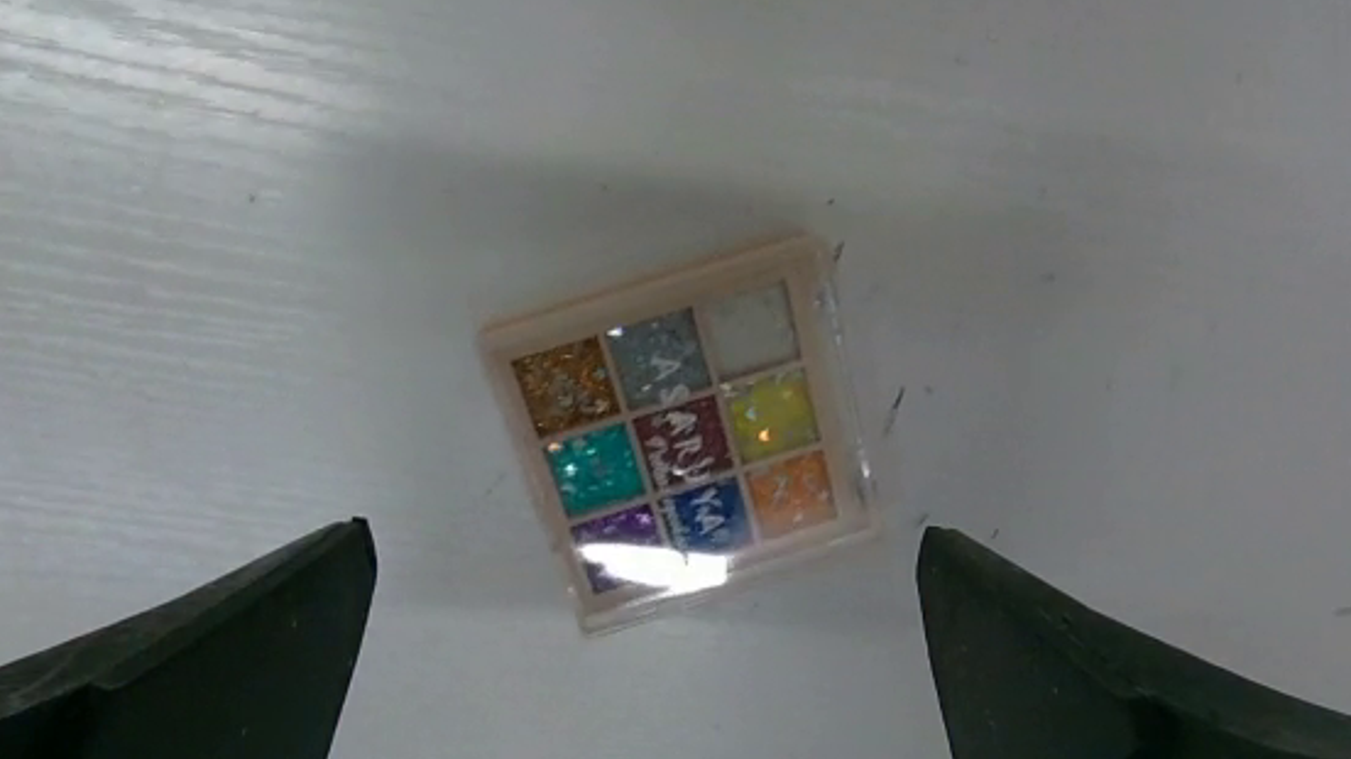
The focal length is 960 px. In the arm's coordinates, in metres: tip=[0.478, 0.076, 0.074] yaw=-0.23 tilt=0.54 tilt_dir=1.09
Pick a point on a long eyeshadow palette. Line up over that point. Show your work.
Long eyeshadow palette: at (674, 405)
Where the gripper would land: (612, 430)
Error right in the image ≈ 0.013 m
Error up in the image ≈ 0.005 m
Image right, in the arm's axes = (cos(yaw), sin(yaw)) = (cos(-0.23), sin(-0.23)) = (0.974, -0.228)
Image up, in the arm's axes = (-sin(yaw), cos(yaw)) = (0.228, 0.974)
Move = error right × image right + error up × image up = 0.013 × (0.974, -0.228) + 0.005 × (0.228, 0.974) = (0.014, 0.002) m
Goal = tip + move = (0.478, 0.076) + (0.014, 0.002) = (0.492, 0.078) m
Distance to move = √(0.014² + 0.002²) = 0.014 m
Lined up before moving (within 0.02 m)? 0.014 < 0.02, so yes
